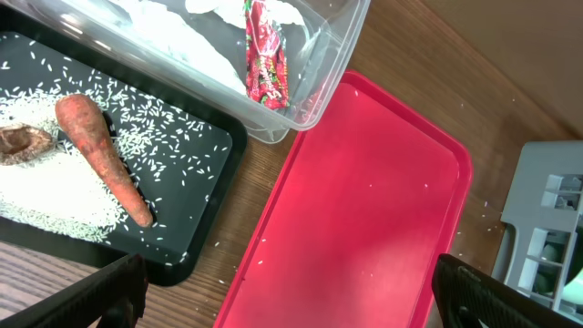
(1) In the picture from the camera on the wrist, what's the up/down difference between the red strawberry-print wrapper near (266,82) and the gripper's direction line?
Solution: up: 0.2 inches
(2) How far are the fingers' ends from the carrot near (79,117)?
Solution: 10.8 inches
(3) sideways offset the black tray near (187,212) vs gripper
Solution: left: 4.7 inches
